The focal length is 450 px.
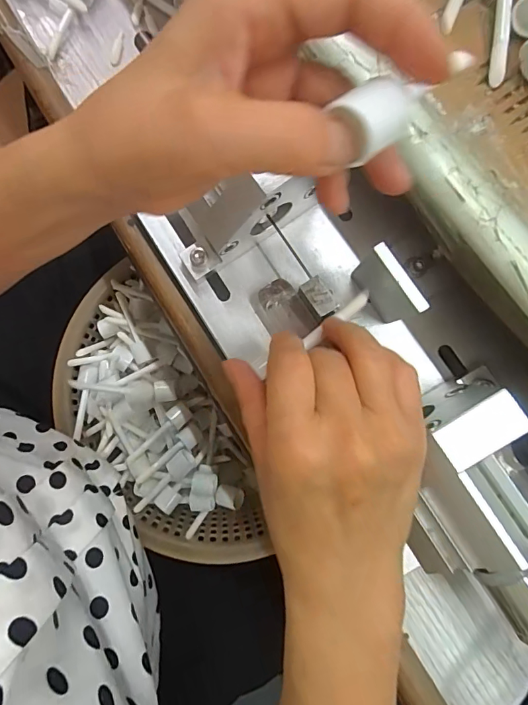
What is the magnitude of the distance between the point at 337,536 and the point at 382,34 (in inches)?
6.76

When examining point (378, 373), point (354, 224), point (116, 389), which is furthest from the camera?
point (116, 389)

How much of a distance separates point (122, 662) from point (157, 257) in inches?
9.16

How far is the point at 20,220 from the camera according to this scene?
0.540 ft

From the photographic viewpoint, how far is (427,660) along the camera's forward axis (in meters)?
0.281

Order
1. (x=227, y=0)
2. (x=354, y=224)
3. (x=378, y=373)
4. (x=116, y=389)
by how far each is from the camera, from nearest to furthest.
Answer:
(x=227, y=0) → (x=378, y=373) → (x=354, y=224) → (x=116, y=389)

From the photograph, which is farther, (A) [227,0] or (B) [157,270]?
(B) [157,270]

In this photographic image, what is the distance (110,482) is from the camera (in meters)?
0.366

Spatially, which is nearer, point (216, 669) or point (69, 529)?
point (69, 529)

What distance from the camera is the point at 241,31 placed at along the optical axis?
0.386 feet

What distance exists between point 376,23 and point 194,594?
0.471 meters

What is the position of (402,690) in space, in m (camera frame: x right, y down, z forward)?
(0.075, 0.187, 0.277)

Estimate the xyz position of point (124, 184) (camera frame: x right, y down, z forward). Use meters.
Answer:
(-0.044, -0.053, 0.131)

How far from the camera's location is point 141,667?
25.9 centimetres

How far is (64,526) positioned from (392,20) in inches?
11.84

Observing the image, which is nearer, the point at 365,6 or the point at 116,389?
the point at 365,6

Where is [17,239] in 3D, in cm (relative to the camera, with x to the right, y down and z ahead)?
(-10.6, -4.9, 17.7)

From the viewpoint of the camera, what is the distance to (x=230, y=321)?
0.273 meters

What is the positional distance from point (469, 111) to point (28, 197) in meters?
0.204

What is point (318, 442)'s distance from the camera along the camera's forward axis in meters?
0.169

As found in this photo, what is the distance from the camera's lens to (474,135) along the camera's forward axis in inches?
8.39

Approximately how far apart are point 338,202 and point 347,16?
0.178 feet

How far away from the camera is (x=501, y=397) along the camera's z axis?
0.668ft
